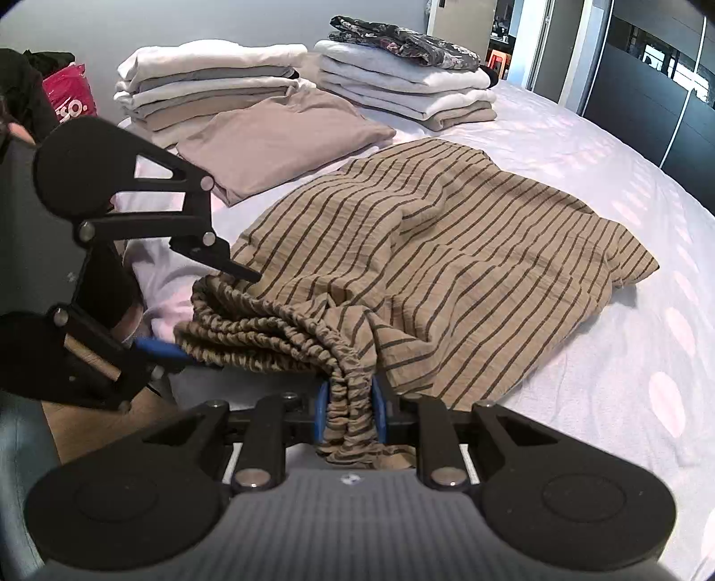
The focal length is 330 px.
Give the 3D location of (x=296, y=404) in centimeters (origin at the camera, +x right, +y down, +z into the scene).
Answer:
(-1.7, 3.1, 9.6)

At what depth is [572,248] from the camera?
27.0 centimetres

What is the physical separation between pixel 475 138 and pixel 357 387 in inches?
22.26

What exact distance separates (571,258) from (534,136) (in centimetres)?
54.7

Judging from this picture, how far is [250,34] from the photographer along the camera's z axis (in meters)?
1.197

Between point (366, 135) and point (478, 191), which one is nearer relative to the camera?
point (478, 191)

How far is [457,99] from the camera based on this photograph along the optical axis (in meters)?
0.513

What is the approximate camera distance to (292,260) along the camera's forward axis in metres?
0.207

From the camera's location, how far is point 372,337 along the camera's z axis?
142 mm

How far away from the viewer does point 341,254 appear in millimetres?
210

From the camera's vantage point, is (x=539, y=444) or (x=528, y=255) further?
(x=528, y=255)

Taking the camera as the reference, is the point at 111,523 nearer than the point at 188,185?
Yes

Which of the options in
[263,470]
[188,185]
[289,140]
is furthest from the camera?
[289,140]

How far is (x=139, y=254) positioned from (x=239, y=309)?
0.684 ft

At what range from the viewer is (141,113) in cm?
36.9

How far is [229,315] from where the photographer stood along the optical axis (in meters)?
0.159

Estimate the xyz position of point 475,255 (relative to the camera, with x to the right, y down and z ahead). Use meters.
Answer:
(0.095, -0.034, 0.248)

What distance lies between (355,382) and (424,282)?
110 millimetres

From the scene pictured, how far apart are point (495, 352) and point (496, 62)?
4105 mm

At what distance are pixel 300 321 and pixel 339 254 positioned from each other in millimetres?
83

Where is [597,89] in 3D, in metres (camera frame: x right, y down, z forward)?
(1.765, -1.525, 1.560)

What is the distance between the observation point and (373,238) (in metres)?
0.213

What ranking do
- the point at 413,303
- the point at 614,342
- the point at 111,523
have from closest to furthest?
1. the point at 111,523
2. the point at 413,303
3. the point at 614,342
